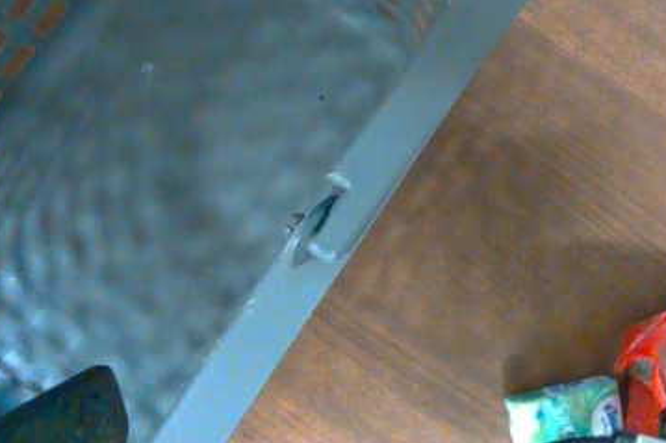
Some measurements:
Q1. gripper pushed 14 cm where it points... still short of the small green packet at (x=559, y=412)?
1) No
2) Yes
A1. 2) Yes

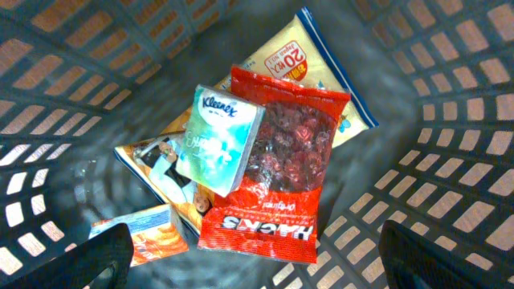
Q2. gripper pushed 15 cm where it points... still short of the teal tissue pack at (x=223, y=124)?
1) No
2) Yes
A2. 1) No

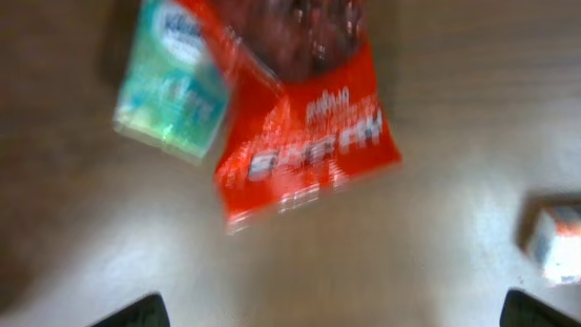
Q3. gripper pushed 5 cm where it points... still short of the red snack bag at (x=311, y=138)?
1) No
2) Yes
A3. 2) Yes

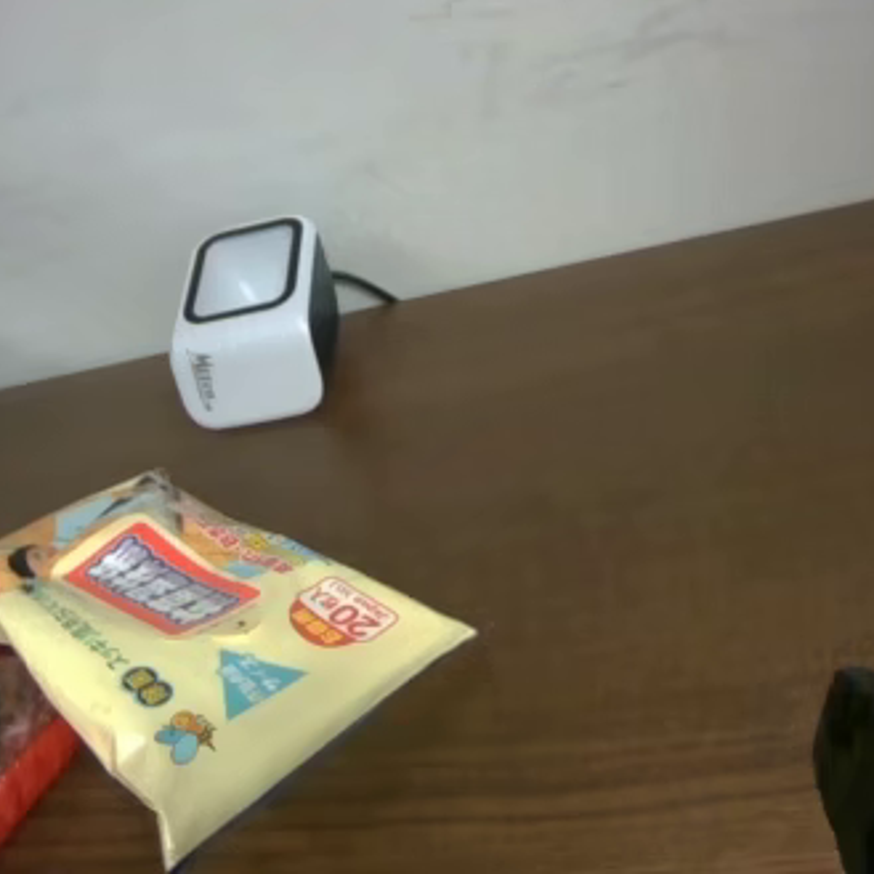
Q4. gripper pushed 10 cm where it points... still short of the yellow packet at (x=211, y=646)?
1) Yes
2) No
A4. 1) Yes

